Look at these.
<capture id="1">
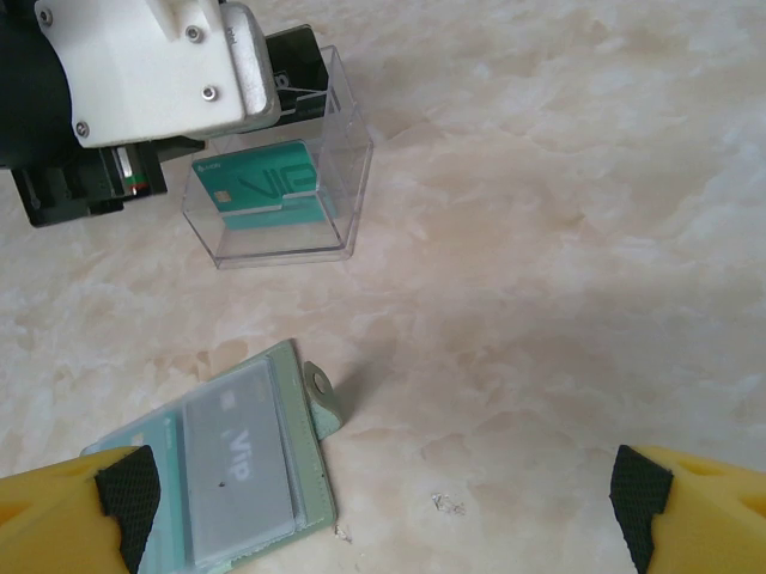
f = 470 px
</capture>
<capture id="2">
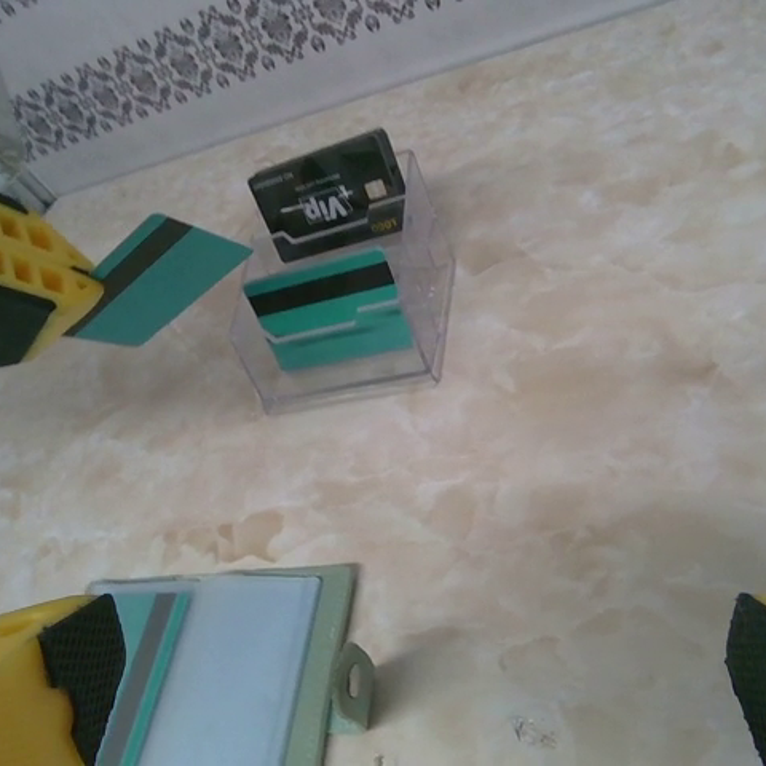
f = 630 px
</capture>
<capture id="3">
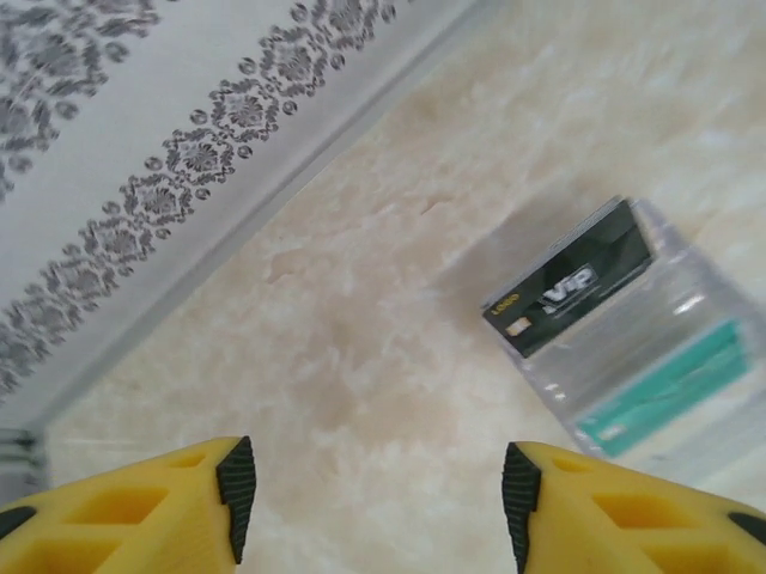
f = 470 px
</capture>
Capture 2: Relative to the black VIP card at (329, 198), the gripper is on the right.
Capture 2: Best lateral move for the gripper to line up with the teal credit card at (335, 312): left.
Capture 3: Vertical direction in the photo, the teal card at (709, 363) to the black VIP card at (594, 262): up.
